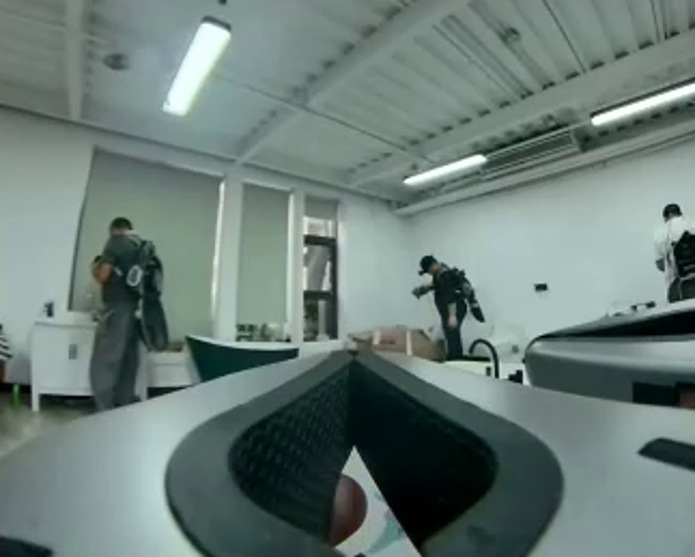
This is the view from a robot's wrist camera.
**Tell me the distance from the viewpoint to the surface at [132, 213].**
About 3.05 m

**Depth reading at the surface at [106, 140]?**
About 2.76 m

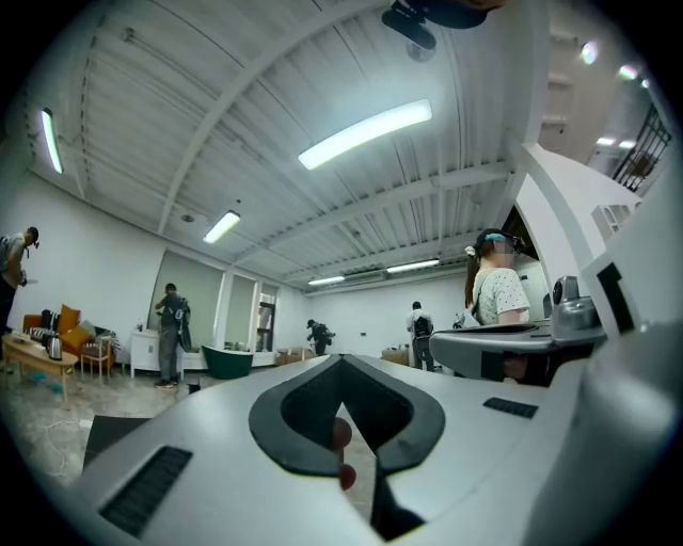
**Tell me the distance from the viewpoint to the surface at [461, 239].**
About 2.74 m

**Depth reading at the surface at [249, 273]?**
About 4.21 m

